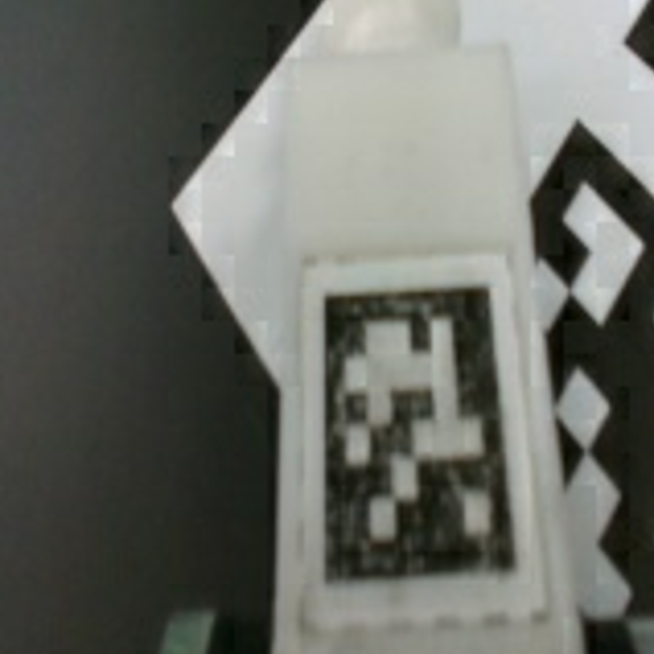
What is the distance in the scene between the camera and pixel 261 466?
10.9cm

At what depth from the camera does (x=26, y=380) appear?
0.405ft

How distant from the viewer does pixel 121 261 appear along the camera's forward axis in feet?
0.419

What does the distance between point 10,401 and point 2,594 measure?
0.83 inches

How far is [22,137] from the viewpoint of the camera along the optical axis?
0.468ft

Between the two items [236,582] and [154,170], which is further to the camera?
[154,170]

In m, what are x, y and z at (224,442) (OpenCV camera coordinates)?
(-0.017, 0.011, 0.112)

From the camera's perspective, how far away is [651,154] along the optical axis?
0.369 ft

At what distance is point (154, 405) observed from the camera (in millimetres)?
117

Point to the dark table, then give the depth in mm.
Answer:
(30,273), 131 mm

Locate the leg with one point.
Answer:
(417,355)

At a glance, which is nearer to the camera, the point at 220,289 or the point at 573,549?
the point at 573,549

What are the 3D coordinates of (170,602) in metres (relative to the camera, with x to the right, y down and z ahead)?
(-0.025, 0.025, 0.105)

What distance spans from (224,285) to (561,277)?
0.060m

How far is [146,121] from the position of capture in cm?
13.8

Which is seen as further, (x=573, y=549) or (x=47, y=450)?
(x=47, y=450)

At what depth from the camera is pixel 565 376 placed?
0.338ft

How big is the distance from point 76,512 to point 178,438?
18 millimetres

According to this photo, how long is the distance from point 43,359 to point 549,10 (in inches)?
4.09
